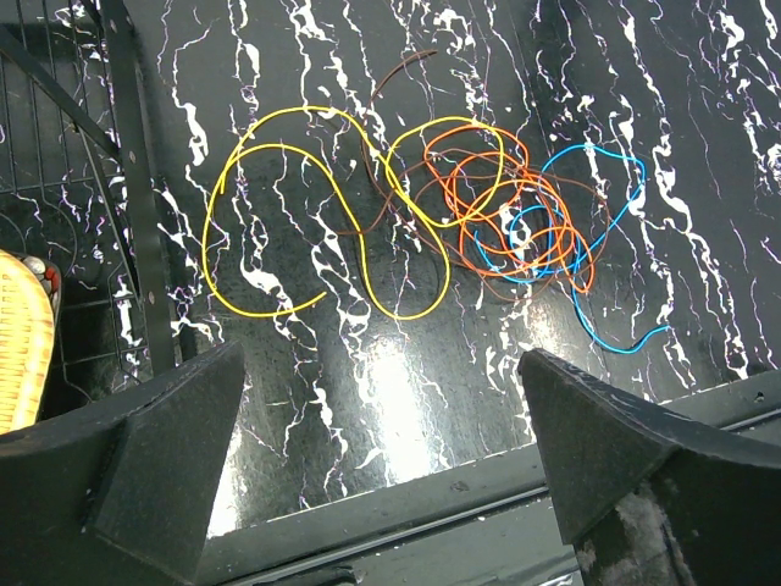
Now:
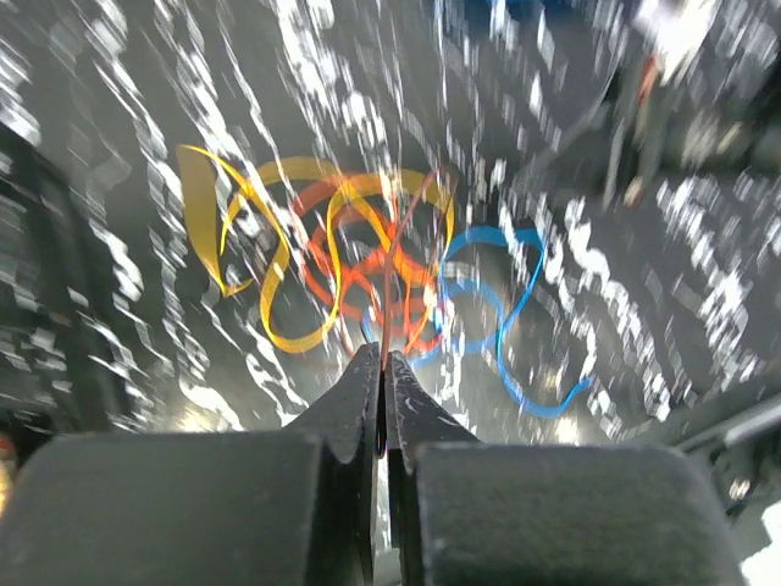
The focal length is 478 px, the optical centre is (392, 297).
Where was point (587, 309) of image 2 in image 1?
[666, 257]
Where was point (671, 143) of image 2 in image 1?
out of view
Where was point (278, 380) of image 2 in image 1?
[343, 276]
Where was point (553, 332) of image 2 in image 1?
[631, 271]
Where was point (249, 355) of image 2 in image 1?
[315, 246]
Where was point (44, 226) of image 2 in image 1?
[130, 71]
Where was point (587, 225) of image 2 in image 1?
[671, 172]
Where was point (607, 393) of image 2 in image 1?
[681, 344]
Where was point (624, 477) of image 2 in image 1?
on the gripper
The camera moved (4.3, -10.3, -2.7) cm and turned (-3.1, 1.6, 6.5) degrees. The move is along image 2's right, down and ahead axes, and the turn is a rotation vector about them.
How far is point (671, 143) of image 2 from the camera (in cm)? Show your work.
Same point in image 1: out of view, so can't triangulate
Depth ≈ 33.4 cm
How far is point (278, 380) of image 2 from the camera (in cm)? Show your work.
Same point in image 1: (343, 276)
Lens distortion: small
Corrected for the turn = (343, 276) rotated by (3.1, -1.6, -6.5) degrees = (326, 256)
Disparity in y = 256 − 380 = -124 px
Pixels from centre = 256 − 297 = -41 px
Depth = (focal length × move down − pixels from centre × move ahead) / disparity = (478 × (-10.3) − (-41) × (-2.7)) / (-124) = (-4923.4 − 110.7) / (-124) = -5034.1 / (-124) = 40.6 cm
